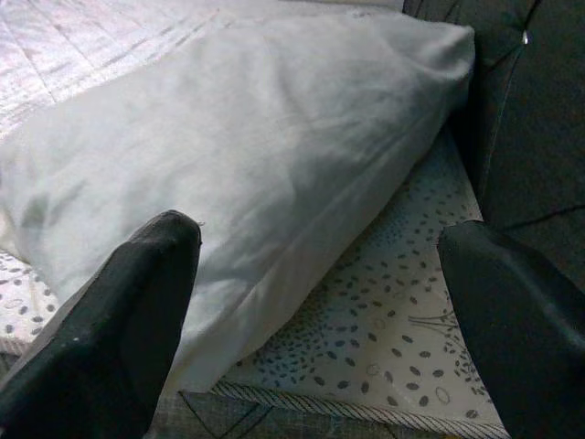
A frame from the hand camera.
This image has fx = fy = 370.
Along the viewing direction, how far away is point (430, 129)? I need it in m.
0.409 metres.

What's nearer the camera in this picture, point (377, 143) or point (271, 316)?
Point (271, 316).

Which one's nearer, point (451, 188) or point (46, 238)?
Point (46, 238).

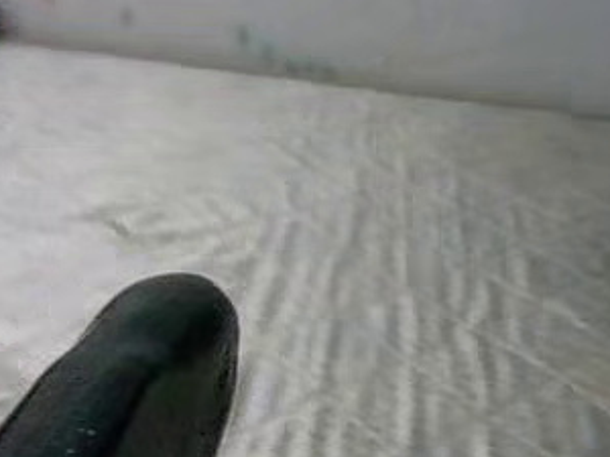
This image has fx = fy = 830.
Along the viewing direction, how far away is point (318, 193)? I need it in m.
1.018 metres.

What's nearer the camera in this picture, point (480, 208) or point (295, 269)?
Point (295, 269).

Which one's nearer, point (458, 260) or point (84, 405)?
Point (84, 405).

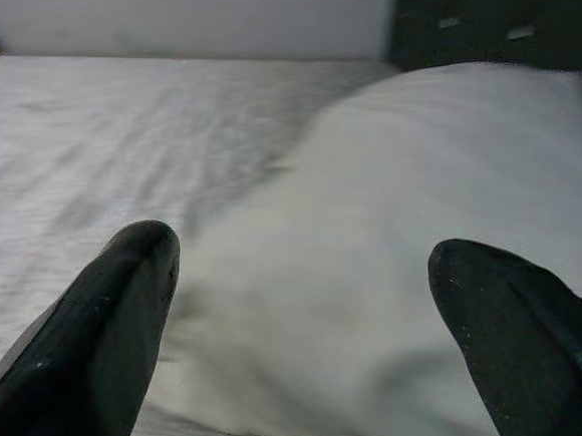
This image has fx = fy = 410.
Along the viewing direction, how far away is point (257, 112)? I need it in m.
0.854 metres.

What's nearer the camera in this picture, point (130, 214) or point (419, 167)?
Point (419, 167).

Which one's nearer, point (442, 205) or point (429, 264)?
Point (429, 264).

